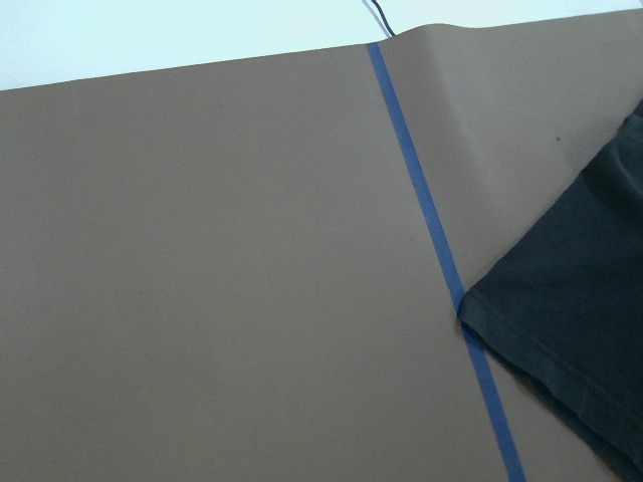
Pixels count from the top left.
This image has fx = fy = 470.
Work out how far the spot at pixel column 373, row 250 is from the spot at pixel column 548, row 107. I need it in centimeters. 19.3
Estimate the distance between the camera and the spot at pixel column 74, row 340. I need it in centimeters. 28.4
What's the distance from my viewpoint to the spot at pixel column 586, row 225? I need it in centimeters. 33.6
